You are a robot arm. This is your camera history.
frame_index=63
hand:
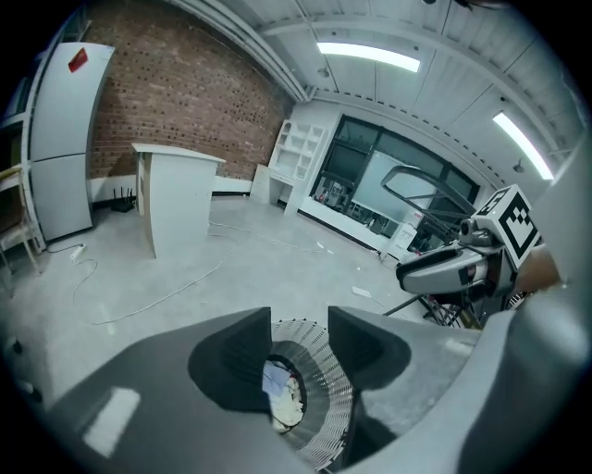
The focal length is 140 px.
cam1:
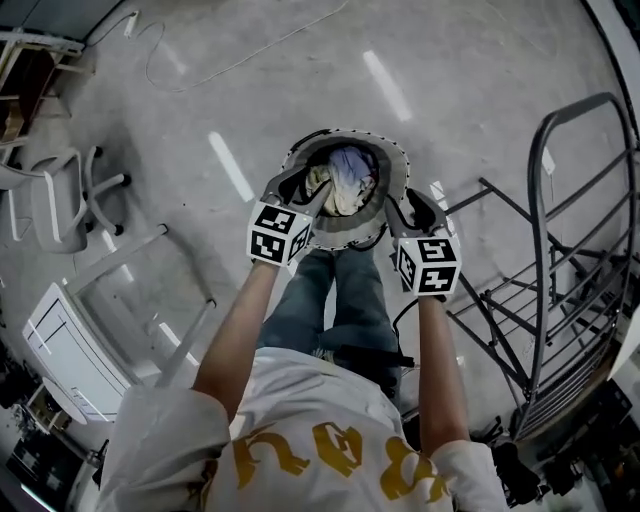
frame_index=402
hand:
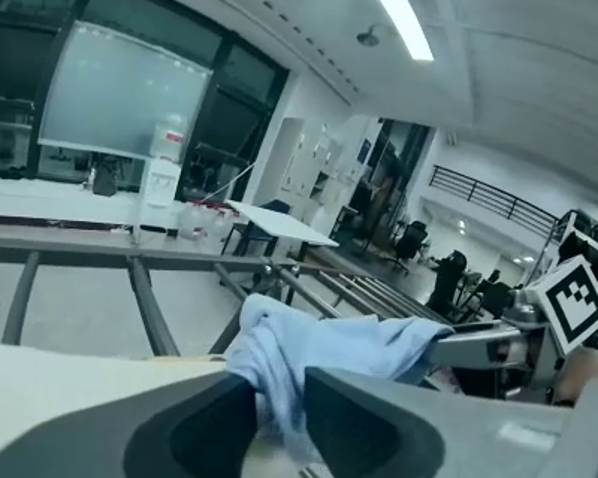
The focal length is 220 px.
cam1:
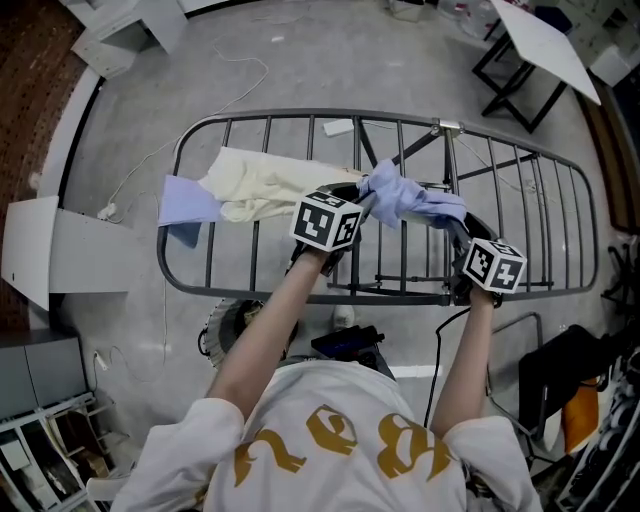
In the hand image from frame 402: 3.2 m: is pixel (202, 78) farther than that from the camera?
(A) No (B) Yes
A
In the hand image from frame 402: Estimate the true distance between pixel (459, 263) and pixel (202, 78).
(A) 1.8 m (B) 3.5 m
B
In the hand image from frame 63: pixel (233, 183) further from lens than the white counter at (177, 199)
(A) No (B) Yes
B
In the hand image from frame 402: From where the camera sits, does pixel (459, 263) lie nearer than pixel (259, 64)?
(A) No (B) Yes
B
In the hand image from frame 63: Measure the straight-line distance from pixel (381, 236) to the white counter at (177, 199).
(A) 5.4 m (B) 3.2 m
B
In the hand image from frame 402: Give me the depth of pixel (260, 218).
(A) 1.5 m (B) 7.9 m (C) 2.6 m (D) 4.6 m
A
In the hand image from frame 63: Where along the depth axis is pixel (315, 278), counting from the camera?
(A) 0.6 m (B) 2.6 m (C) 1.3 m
C
